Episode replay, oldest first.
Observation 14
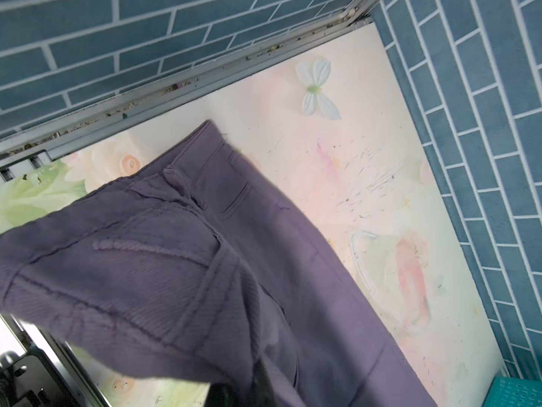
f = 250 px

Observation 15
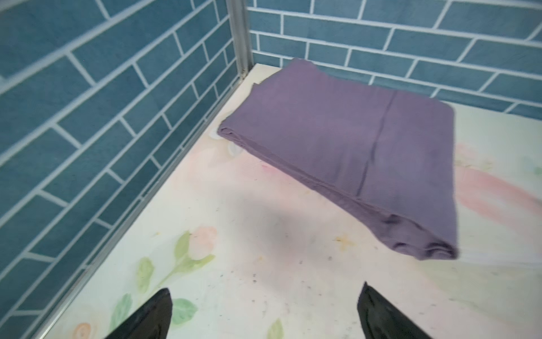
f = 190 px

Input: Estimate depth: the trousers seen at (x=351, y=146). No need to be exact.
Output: 32 cm
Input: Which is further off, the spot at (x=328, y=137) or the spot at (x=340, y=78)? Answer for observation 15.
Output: the spot at (x=340, y=78)
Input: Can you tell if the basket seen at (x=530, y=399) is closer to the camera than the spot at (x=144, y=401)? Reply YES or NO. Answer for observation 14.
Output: NO
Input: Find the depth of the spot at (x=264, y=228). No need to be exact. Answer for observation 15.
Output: 26 cm
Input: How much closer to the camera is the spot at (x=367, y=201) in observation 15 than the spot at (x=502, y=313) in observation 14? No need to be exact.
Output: 40 cm
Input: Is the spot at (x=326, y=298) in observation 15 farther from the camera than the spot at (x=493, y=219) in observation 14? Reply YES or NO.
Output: NO
